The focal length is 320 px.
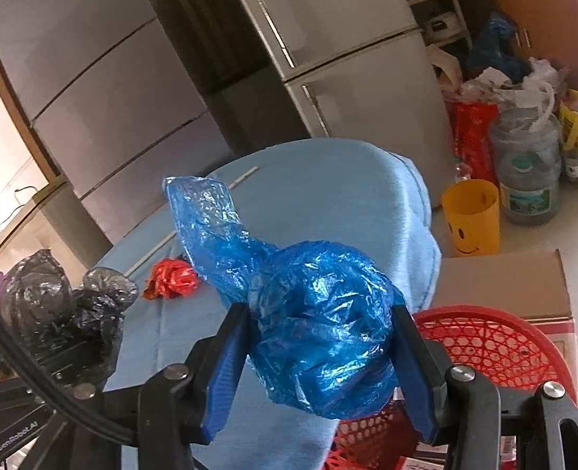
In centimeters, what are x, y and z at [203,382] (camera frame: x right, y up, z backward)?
(-2.2, -3.8, -7.5)

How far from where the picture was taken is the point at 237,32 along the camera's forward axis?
54.87 inches

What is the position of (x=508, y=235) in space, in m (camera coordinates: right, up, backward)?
(0.769, -0.007, -0.951)

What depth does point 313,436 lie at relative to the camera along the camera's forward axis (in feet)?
0.749

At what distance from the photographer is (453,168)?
3.851 ft

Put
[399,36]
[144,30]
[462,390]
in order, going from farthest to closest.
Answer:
1. [399,36]
2. [144,30]
3. [462,390]

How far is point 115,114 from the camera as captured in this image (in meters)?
0.861

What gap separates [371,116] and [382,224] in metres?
0.753

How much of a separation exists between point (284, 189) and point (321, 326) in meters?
0.518

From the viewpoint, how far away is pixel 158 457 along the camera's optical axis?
1.97 inches

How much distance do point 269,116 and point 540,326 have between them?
153.2cm

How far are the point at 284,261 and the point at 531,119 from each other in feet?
3.789

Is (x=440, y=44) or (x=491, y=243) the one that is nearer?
(x=491, y=243)

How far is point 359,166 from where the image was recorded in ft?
1.749

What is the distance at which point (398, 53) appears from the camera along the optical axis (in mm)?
922

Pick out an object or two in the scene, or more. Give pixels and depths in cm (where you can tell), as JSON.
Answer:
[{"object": "cardboard box", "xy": [508, 286], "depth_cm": 40.4}, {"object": "red mesh basket", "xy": [493, 338]}, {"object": "yellow smiley cup", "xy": [472, 217], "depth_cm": 85.3}, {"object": "crumpled blue plastic bag", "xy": [314, 317], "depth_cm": 10.0}, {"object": "water jug", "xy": [527, 175]}]

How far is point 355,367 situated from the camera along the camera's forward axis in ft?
0.323

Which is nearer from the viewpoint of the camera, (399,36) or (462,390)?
(462,390)
